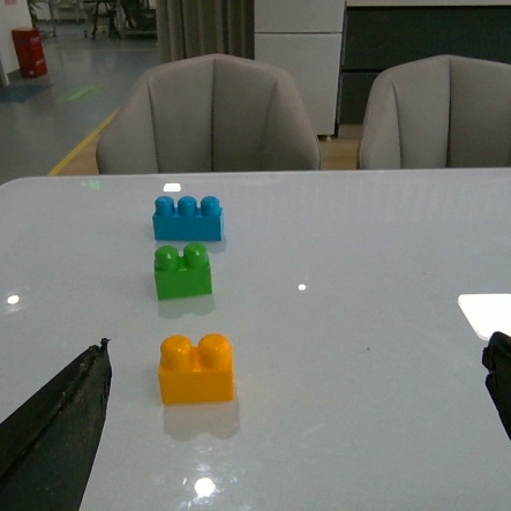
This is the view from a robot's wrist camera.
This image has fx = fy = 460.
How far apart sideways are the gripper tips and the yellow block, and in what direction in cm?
Left: 4.6 cm.

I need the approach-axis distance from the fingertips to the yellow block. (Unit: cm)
20.0 cm.

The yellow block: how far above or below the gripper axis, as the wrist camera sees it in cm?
Down: 21.4 cm.

